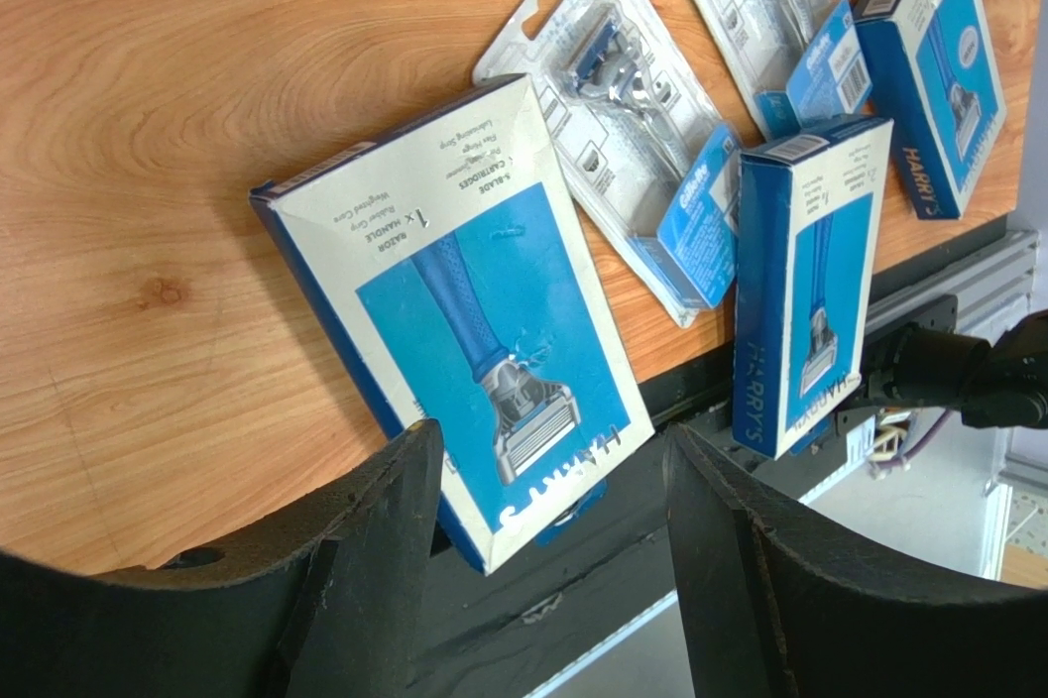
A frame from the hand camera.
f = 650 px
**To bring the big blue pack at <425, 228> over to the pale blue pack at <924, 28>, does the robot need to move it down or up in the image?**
up

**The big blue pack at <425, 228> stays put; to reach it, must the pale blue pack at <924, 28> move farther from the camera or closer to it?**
closer

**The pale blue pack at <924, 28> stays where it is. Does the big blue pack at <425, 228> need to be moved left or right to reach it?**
right

